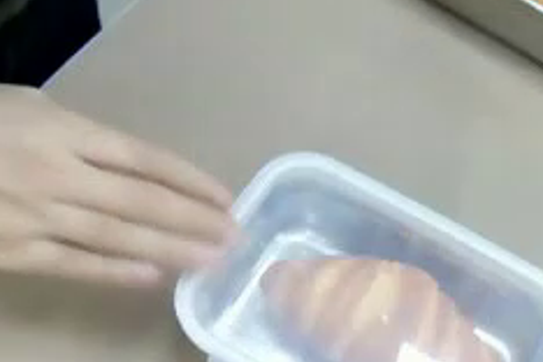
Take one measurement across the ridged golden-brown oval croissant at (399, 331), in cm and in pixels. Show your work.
True size ~ 13.0 cm
Opposite edges: (267, 300), (497, 354)
Size in pixels = sqrt((497 - 267)**2 + (354 - 300)**2) = 236 px
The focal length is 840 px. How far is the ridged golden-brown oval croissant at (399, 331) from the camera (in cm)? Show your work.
Distance from the camera = focal length * true size / size in pixels = 840 * 13.0 / 236 = 46.3 cm
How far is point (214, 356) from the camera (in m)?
0.409
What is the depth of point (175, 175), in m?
0.408
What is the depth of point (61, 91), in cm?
52.1
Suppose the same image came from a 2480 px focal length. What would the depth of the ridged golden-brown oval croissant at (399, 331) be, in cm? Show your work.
Distance from the camera = focal length * true size / size in pixels = 2480 * 13.0 / 236 = 136.6 cm
